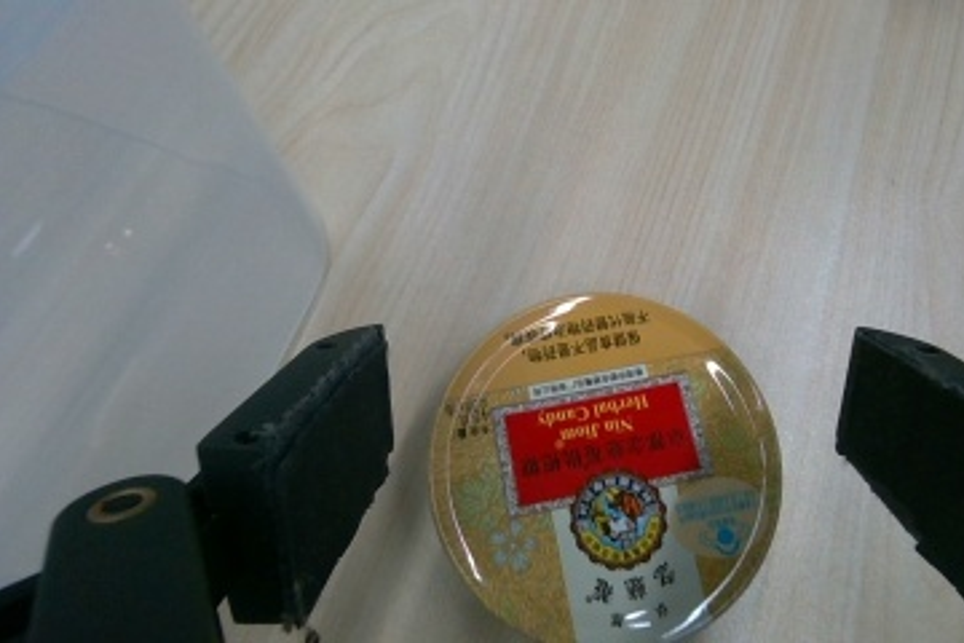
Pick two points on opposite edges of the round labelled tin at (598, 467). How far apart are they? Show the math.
Physical span ≈ 6.9 cm
Endpoints: (432, 467), (780, 467)
Span in the image = 780 − 432 = 348 px
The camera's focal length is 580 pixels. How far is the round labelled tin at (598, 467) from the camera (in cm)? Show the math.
Depth = focal length × physical span / span in the image = 580 × 6.9 / 348 = 11.5 cm
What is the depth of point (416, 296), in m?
0.15
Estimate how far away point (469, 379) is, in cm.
11.9
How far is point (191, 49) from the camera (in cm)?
17.2
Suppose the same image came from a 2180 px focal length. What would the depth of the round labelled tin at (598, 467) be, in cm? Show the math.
Depth = focal length × physical span / span in the image = 2180 × 6.9 / 348 = 43.2 cm
